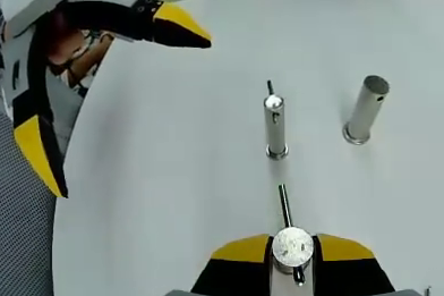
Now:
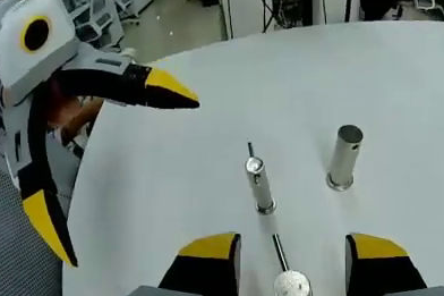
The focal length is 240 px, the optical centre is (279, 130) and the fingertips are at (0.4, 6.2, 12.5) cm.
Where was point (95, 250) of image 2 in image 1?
[91, 187]
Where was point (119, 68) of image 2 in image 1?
[128, 1]
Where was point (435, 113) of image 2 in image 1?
out of view
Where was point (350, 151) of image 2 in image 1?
[374, 102]
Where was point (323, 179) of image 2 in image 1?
[339, 131]
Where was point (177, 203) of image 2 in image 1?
[182, 143]
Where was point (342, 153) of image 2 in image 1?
[364, 104]
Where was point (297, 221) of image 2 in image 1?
[308, 172]
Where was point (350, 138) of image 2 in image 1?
[376, 89]
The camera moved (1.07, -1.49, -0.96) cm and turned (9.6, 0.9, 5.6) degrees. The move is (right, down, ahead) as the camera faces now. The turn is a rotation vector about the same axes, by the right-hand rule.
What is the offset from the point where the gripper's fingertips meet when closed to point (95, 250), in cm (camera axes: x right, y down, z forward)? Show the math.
In image 1: (91, 187)
Lens distortion: too large to triangulate
Depth by eye ≈ 16.9 cm
Right of the camera ≈ -19.0 cm
Down from the camera ≈ 12.4 cm
Offset = (right, down, depth) − fingertips = (-19.0, 12.4, 16.9) − (0.4, 6.2, 12.5) = (-19.4, 6.2, 4.4) cm
If I closed now, would that point be between the fingertips? no
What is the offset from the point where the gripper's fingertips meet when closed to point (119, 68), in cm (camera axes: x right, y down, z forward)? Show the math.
In image 1: (128, 1)
Lens distortion: too large to triangulate
Depth by eye ≈ 15.8 cm
Right of the camera ≈ -12.9 cm
Down from the camera ≈ -5.0 cm
Offset = (right, down, depth) − fingertips = (-12.9, -5.0, 15.8) − (0.4, 6.2, 12.5) = (-13.3, -11.2, 3.3) cm
If I closed now, would that point be between the fingertips? no
